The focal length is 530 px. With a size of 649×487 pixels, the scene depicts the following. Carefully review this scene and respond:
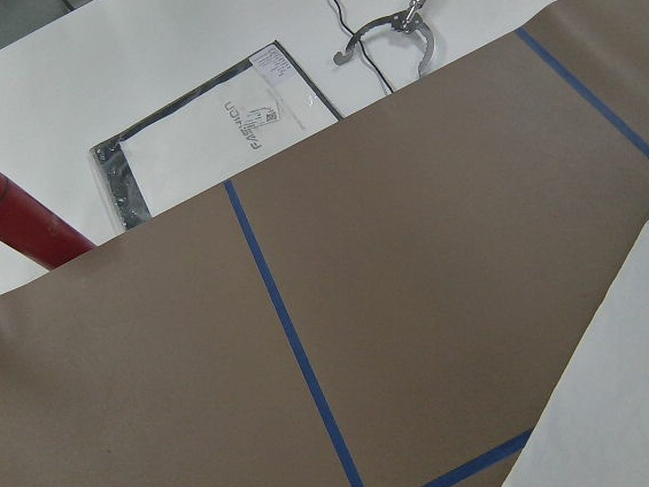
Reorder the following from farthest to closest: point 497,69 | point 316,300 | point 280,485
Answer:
1. point 497,69
2. point 316,300
3. point 280,485

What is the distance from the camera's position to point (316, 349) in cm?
52.3

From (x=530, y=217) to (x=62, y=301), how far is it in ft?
1.727

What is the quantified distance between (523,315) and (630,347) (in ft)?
0.291

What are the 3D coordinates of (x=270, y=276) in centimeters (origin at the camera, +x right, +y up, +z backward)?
(-5.8, -3.5, -57.3)

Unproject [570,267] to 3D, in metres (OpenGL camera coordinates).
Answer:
(0.230, -0.022, -0.502)

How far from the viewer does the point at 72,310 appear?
2.008 ft

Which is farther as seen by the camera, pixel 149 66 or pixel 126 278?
pixel 149 66

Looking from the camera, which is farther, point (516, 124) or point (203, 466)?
point (516, 124)

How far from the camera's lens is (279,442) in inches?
19.31

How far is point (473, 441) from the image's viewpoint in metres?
0.453

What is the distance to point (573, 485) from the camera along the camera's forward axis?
1.382ft

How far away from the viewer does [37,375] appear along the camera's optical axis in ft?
1.914

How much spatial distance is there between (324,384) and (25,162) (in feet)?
2.302

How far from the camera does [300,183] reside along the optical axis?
24.45 inches

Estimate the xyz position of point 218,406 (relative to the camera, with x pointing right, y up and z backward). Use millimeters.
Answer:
(-103, -158, -520)

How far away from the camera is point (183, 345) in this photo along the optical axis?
0.559 meters

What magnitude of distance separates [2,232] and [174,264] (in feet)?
0.688

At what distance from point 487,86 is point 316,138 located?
0.209 meters

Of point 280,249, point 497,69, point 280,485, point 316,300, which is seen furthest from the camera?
point 497,69

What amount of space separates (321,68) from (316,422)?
56.7 cm

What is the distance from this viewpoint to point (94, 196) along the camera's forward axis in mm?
829
